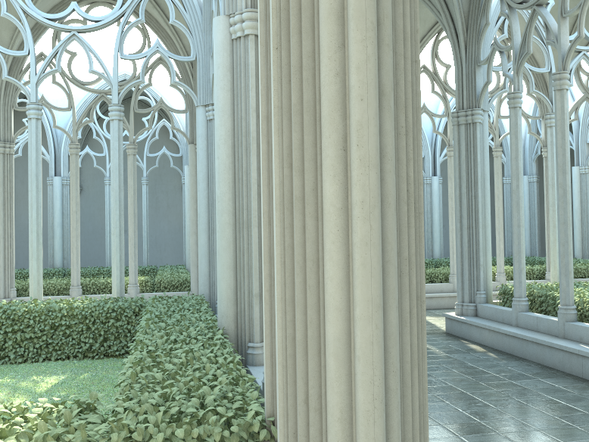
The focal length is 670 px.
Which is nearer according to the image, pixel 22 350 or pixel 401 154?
pixel 401 154

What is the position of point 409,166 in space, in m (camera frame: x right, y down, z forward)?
(0.53, -0.25, 3.05)

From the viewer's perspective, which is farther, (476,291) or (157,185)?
(157,185)

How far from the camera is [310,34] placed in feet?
9.70

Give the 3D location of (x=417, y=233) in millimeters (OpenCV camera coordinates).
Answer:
(569, 58, 3096)

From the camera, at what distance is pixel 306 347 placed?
2943 mm

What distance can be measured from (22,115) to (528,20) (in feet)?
73.7

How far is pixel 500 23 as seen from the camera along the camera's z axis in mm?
12361

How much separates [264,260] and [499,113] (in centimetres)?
1535

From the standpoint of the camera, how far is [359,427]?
2777mm

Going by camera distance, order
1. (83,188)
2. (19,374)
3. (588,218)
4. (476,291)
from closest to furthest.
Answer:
(19,374), (476,291), (588,218), (83,188)

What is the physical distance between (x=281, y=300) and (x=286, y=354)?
0.24m

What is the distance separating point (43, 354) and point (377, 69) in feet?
28.2

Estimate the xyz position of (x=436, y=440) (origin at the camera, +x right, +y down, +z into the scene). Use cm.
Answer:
(126, 194, 594)

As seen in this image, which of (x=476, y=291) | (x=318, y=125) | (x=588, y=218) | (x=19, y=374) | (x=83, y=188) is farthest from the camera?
(x=83, y=188)

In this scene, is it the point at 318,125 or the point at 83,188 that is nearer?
the point at 318,125

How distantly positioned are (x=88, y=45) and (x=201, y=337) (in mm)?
6737

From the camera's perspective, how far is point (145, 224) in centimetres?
2389

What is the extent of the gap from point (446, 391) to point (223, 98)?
418cm

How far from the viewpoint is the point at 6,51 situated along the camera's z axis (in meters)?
10.8

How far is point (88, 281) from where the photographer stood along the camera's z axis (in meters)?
15.8

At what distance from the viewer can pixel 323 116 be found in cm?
289

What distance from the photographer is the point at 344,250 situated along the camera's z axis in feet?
9.35
